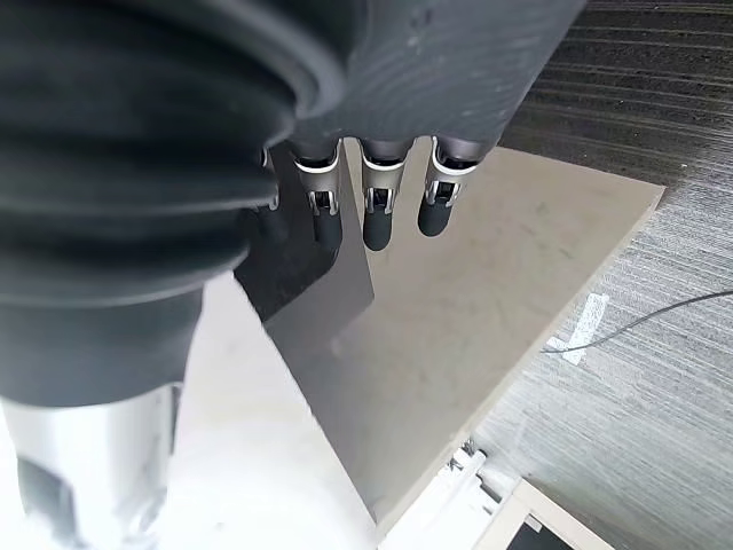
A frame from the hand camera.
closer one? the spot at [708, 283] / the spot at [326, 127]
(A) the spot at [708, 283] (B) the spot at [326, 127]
B
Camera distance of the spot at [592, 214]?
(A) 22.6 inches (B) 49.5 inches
A
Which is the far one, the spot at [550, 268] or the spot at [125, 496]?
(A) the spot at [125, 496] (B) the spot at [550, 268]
B
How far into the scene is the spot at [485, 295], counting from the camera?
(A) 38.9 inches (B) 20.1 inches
B
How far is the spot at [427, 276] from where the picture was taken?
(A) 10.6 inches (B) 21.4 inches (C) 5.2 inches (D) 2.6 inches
B
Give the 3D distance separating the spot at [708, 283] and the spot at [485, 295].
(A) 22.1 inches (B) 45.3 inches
A
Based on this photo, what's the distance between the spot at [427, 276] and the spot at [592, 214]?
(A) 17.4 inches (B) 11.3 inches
B
